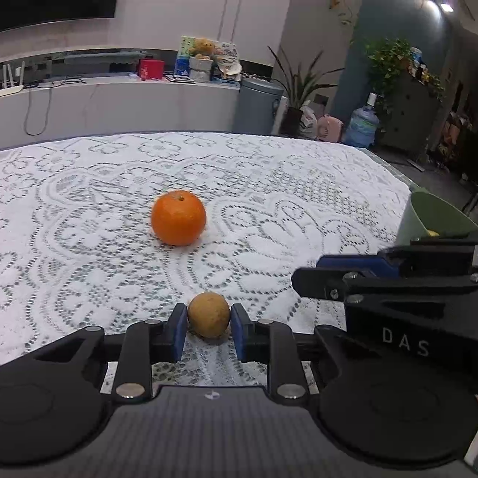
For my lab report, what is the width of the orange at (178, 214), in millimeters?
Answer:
42
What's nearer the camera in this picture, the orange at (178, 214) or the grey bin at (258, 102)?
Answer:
orange
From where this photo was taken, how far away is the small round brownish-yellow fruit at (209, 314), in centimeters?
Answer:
14.6
